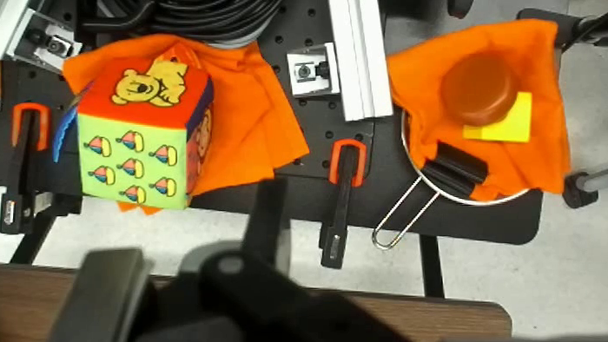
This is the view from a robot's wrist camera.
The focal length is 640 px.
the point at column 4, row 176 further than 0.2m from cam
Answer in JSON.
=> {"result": true}
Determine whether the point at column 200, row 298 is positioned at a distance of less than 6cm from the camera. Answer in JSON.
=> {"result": false}
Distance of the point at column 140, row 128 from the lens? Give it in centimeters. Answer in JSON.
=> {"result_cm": 44}
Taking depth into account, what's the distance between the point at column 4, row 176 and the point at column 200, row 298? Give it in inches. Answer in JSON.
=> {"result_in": 20}
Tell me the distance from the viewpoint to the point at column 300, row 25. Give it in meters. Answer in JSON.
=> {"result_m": 0.53}
